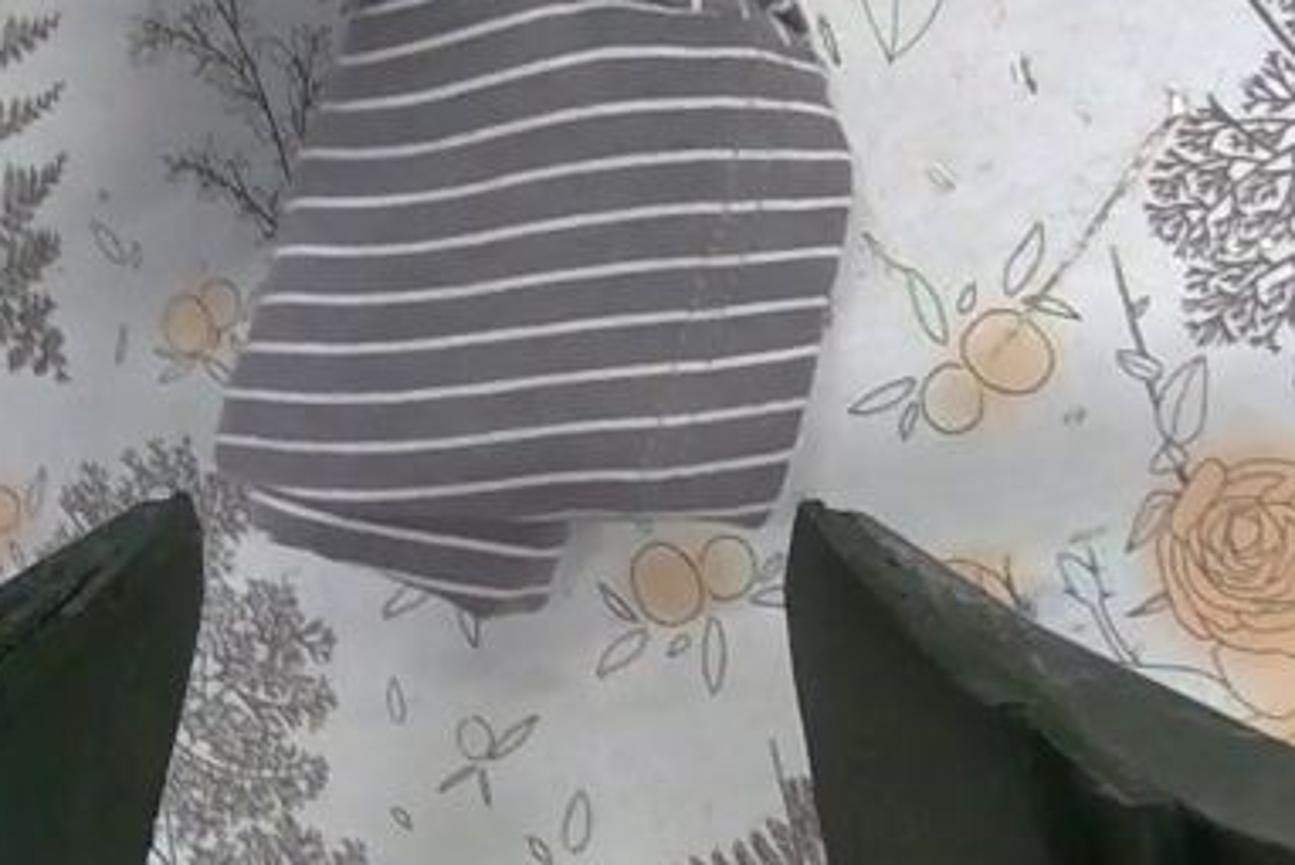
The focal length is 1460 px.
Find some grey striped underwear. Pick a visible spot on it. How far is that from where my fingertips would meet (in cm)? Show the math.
Where the fingertips would meet: pixel (480, 549), depth ≈ 14.9 cm
Grey striped underwear: pixel (571, 198), depth ≈ 19.2 cm
Ahead = object depth − fingertip depth = 19.2 − 14.9 = 4.3 cm
Right of the fingertips ≈ 1.1 cm
Down from the fingertips ≈ -4.1 cm
Total distance = √(ahead² + right² + down²) = √(4.3² + 1.1² + (-4.1)²) = 6.0 cm
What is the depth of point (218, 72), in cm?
25.3
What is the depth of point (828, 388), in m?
0.216
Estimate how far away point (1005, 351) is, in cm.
20.7
